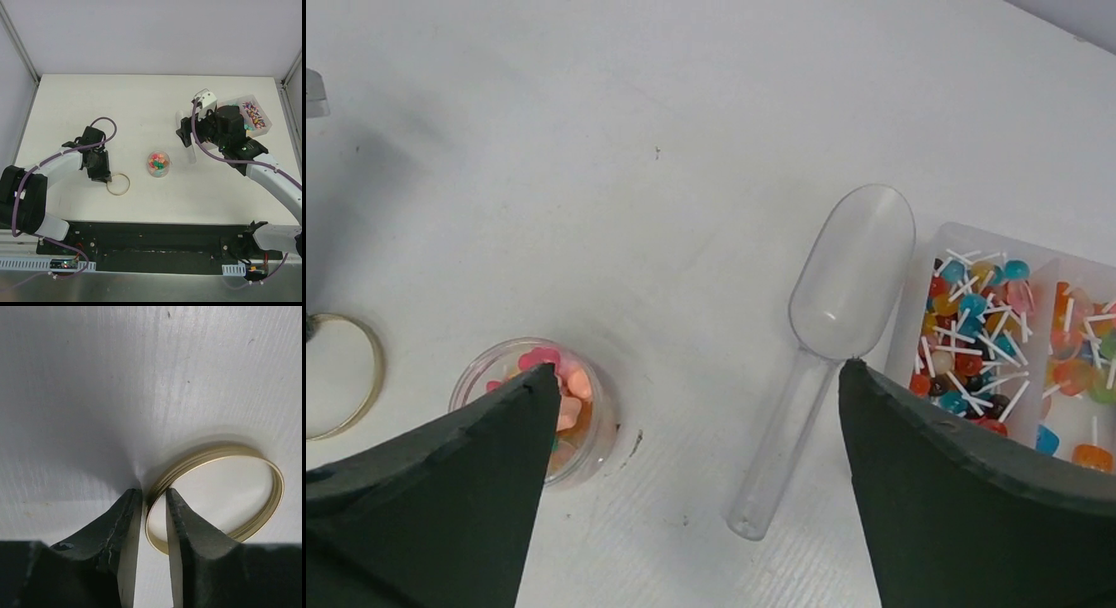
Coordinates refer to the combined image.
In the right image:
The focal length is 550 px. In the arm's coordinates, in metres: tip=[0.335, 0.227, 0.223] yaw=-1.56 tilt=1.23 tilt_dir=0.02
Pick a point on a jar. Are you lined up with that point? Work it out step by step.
Jar: pixel (594, 412)
Spot straight below the gripper: (713, 450)
Error right in the picture ≈ -0.067 m
Error up in the picture ≈ 0.018 m
Picture right, in the arm's axes = (cos(yaw), sin(yaw)) = (cos(-1.56), sin(-1.56)) = (0.011, -1.000)
Picture up, in the arm's axes = (-sin(yaw), cos(yaw)) = (1.000, 0.011)
Move = error right × picture right + error up × picture up = -0.067 × (0.011, -1.000) + 0.018 × (1.000, 0.011) = (0.017, 0.067) m
New position = tip + move = (0.335, 0.227) + (0.017, 0.067) = (0.352, 0.294) m
Length of the move = √(0.017² + 0.067²) = 0.069 m
Lined up (within 0.02 m)? 0.069 ≥ 0.02, so no
